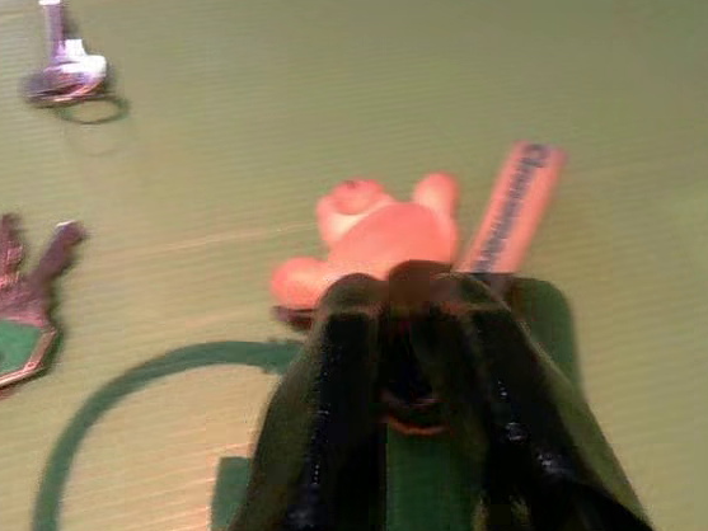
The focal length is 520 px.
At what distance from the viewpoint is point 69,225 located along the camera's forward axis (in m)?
0.14

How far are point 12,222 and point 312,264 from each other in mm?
84

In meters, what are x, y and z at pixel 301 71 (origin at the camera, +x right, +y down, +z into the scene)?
(-0.017, -0.063, 0.168)

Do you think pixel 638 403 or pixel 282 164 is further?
pixel 282 164

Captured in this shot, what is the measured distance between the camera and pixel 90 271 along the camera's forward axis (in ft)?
0.44

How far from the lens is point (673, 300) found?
0.13 metres

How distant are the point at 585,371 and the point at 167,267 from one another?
0.11 m

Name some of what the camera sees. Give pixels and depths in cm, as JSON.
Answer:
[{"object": "bear keychain", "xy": [369, 238], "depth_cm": 11.9}]

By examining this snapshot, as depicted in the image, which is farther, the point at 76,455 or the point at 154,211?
the point at 154,211

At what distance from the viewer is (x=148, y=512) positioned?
0.360 ft

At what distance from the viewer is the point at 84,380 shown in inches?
4.81

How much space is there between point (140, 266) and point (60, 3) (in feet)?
0.36

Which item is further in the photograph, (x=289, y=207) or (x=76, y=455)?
(x=289, y=207)

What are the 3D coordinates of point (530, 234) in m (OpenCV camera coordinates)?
(0.047, -0.008, 0.135)

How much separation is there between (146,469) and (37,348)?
0.04 metres

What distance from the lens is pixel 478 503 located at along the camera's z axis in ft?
0.22

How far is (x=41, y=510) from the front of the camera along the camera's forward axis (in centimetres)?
11.1

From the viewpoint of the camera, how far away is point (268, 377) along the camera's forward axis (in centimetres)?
12.3
